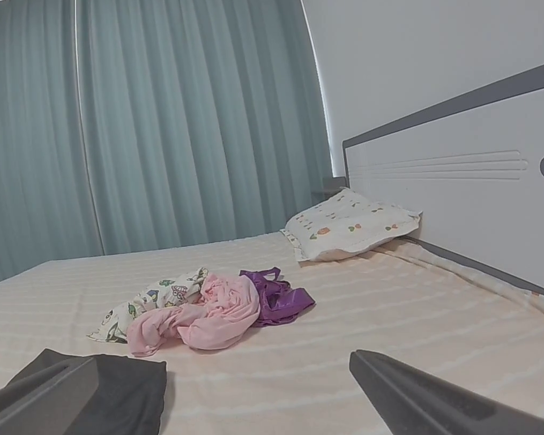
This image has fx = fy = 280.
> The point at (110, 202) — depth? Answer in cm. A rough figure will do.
176cm.
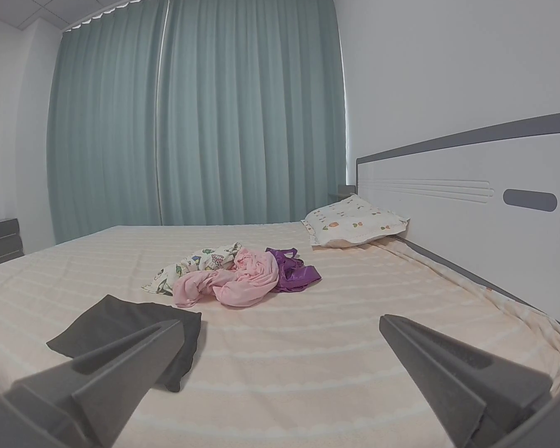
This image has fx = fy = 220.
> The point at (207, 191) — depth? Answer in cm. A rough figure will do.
185cm.
